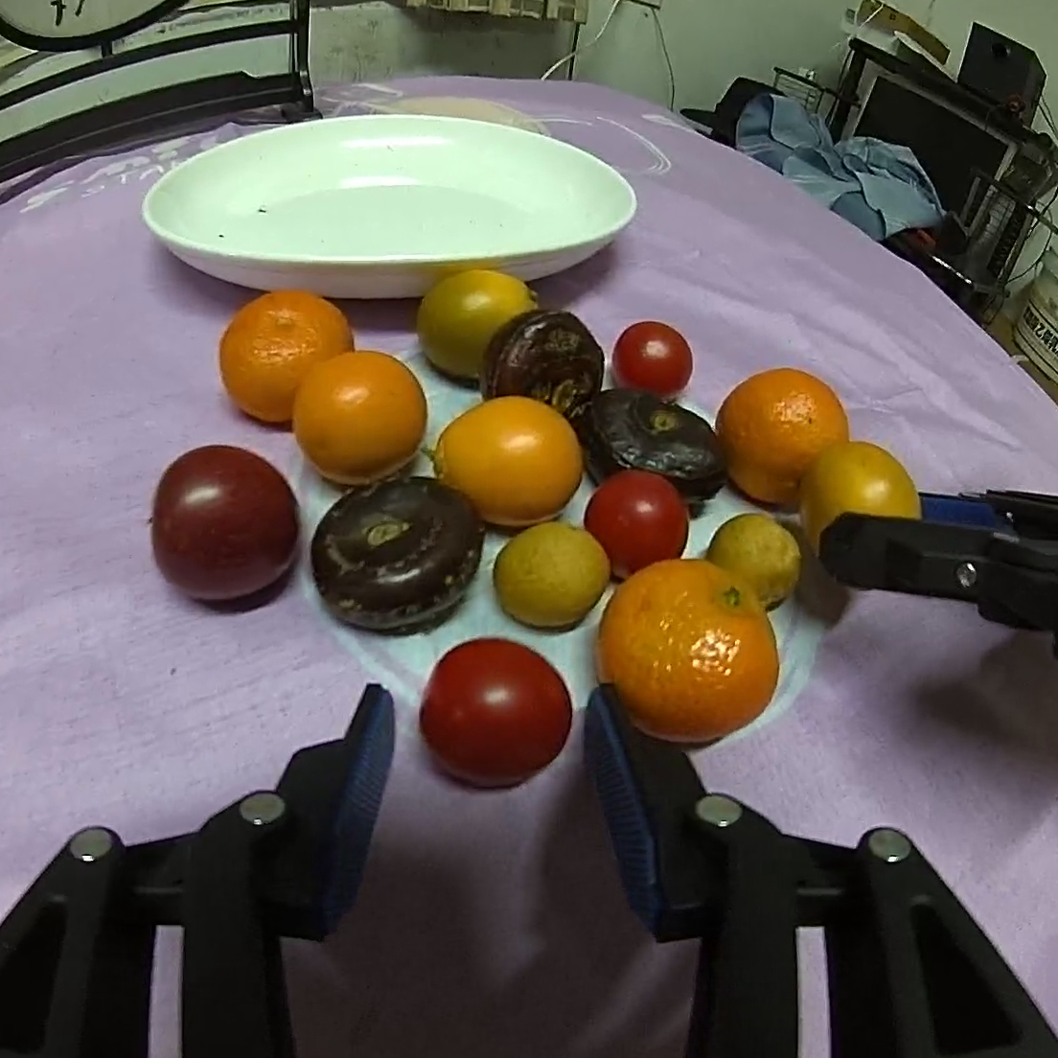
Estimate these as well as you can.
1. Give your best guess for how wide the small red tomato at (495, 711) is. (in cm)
About 3.0cm
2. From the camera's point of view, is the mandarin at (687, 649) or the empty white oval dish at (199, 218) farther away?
The empty white oval dish
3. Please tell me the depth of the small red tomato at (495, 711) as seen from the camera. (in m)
About 0.106m
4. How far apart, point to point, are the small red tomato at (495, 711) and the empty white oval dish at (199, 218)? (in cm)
About 28.9cm
